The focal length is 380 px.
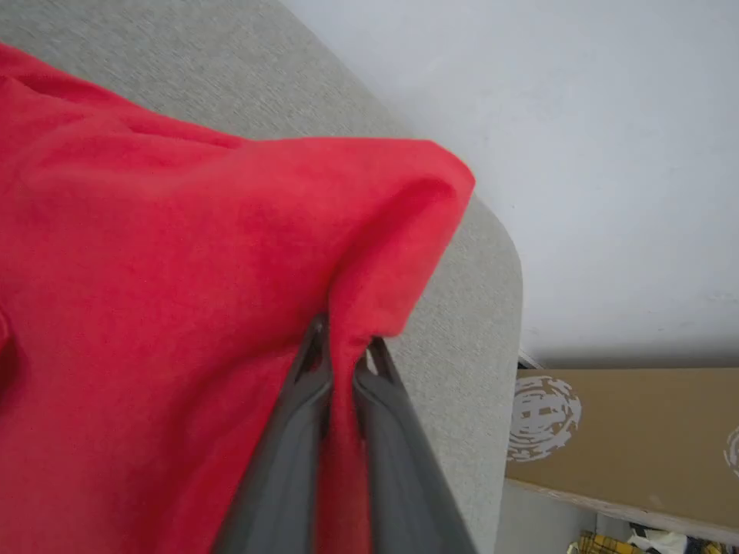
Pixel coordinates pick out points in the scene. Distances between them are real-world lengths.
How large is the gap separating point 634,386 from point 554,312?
0.185 meters

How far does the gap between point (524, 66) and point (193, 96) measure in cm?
32.1

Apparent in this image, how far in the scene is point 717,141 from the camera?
0.386 meters

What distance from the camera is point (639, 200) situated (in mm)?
472

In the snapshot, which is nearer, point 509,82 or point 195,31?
point 195,31

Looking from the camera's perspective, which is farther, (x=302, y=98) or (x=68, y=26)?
(x=302, y=98)

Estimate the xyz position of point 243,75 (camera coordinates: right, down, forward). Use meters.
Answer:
(-0.080, -0.128, 0.234)

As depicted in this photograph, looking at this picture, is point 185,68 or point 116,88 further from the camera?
point 185,68

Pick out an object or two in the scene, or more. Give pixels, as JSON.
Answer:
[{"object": "shirt", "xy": [120, 255]}]

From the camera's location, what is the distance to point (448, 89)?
0.420m

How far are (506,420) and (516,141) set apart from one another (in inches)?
12.10

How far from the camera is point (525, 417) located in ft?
2.514

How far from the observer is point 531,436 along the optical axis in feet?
2.452

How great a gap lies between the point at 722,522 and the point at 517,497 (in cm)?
39.3

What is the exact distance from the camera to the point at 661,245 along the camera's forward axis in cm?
52.2

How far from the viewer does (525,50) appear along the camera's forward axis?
14.38 inches

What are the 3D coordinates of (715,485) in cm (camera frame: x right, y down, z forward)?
(52.4, 31.5, 58.7)

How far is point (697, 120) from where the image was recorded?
37.5cm
